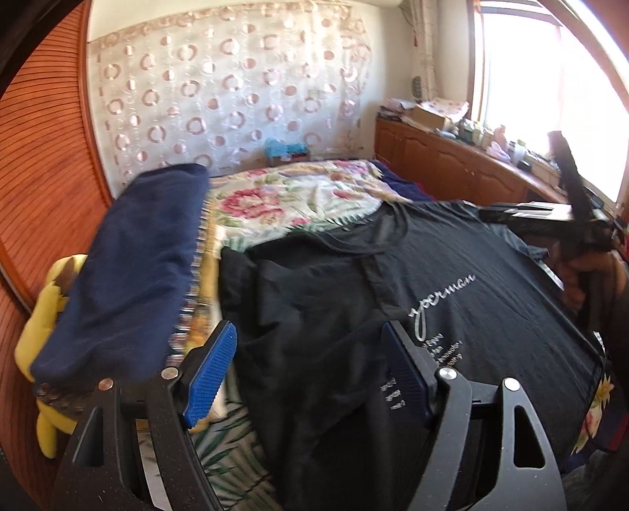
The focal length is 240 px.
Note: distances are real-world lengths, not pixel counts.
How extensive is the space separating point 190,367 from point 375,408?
0.467 feet

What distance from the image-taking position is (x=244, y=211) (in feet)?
2.84

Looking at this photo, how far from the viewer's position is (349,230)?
341mm

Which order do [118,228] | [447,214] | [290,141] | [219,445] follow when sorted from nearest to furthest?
[219,445] → [118,228] → [447,214] → [290,141]

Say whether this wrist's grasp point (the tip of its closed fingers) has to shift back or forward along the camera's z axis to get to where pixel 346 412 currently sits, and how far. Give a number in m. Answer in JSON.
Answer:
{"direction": "forward", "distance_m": 0.026}

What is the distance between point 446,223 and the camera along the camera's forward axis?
367 millimetres

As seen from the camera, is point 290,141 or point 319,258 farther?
point 290,141

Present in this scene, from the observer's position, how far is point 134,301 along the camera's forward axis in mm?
147

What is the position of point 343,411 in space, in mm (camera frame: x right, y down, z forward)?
(26, 108, 157)

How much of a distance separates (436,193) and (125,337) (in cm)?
177.6

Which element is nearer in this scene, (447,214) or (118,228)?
(118,228)

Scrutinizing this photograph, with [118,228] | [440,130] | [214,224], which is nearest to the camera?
[118,228]

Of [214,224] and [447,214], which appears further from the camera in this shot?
[447,214]

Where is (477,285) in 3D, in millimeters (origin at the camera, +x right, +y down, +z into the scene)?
(220, 26, 261)

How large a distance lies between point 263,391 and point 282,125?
188.4 cm

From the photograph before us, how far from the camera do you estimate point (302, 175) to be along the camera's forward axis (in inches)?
44.86

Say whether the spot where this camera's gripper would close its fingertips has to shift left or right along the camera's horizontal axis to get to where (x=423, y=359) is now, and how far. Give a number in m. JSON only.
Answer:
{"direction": "right", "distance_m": 0.044}

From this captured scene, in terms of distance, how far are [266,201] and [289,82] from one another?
1.21 metres

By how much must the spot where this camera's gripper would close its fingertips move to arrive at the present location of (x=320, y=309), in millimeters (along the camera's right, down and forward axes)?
(13, 8, 108)

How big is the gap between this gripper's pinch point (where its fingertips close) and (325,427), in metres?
0.09

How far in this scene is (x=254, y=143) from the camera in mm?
1660

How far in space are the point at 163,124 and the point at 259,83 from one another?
2.473 feet

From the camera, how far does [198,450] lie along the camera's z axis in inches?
5.27

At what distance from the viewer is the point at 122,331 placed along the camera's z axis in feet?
0.39

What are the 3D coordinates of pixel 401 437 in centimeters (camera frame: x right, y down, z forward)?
(6.8, 12.6, 13.6)

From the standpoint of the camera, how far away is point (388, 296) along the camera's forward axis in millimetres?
249

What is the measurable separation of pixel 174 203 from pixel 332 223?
0.749ft
